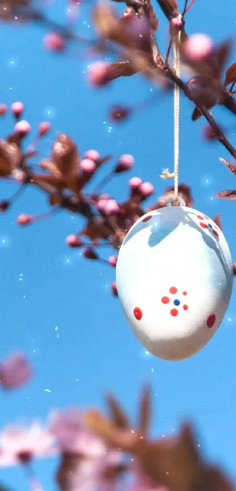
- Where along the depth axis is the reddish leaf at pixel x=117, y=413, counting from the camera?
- Roughly 28.7cm
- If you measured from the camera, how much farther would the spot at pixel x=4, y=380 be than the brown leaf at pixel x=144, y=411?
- Roughly 5.7cm
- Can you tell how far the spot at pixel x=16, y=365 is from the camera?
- Roughly 35.4cm
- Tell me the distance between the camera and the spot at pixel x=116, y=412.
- Roughly 28.8cm
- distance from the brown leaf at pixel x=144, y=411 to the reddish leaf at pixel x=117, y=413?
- Roughly 1.1cm
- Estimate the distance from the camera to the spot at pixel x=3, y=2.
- Roughly 41.6cm
